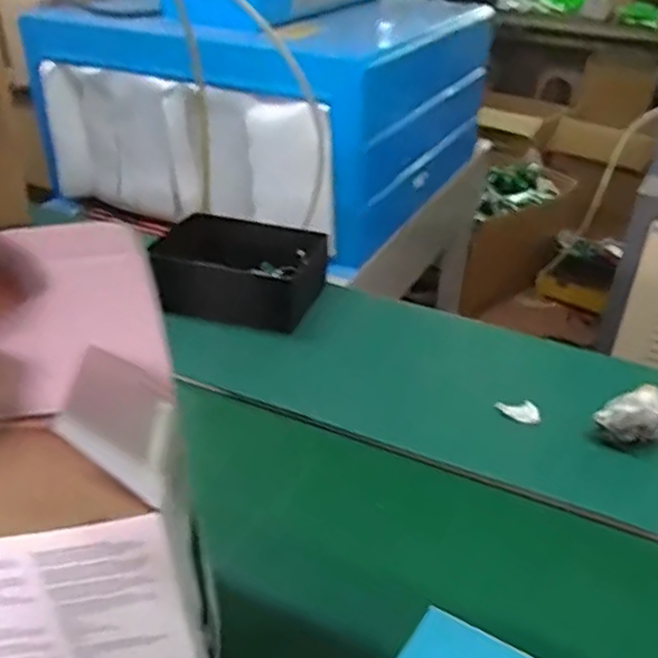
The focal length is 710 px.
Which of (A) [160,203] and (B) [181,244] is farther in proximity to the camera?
(A) [160,203]

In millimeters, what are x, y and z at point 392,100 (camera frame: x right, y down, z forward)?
(142, -497, 1626)

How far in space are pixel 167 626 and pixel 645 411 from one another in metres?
0.609

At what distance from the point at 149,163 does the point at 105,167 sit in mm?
103

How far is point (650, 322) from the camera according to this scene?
5.872 feet

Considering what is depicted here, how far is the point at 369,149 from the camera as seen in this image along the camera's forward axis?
5.004 ft

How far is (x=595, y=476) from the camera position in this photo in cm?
79.8

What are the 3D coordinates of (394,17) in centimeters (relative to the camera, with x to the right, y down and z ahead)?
(17.4, -79.9, 194.1)

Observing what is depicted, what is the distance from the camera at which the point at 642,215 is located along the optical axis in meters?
1.759

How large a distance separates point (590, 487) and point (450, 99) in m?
1.265

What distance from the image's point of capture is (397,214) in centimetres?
165.6

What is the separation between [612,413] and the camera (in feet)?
2.710

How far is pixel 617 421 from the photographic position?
2.684 feet

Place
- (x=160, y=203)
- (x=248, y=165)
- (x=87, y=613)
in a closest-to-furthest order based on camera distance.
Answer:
(x=87, y=613), (x=248, y=165), (x=160, y=203)

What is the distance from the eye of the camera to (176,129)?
153.8cm

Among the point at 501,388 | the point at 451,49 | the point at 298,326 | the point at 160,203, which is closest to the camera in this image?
the point at 501,388

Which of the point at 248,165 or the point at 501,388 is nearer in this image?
the point at 501,388

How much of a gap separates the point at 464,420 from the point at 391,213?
83.7 centimetres

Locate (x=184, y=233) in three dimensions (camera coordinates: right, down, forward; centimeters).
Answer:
(-22.4, -14.5, 114.4)

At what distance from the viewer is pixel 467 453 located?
0.837 metres

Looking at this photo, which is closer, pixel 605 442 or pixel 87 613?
pixel 87 613

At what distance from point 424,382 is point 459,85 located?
112.6 centimetres

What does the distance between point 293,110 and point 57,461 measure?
3.645 ft
